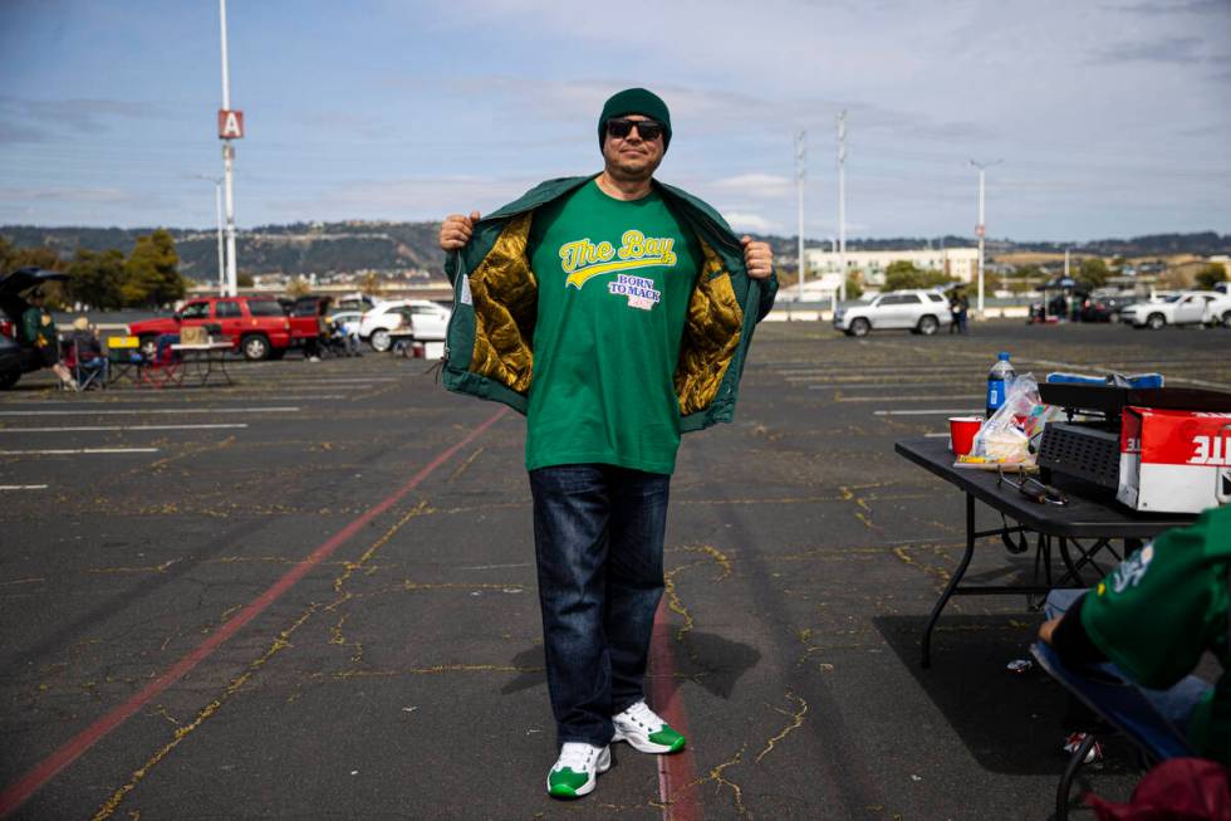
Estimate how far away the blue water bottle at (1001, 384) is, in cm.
448.0
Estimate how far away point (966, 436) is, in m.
4.309
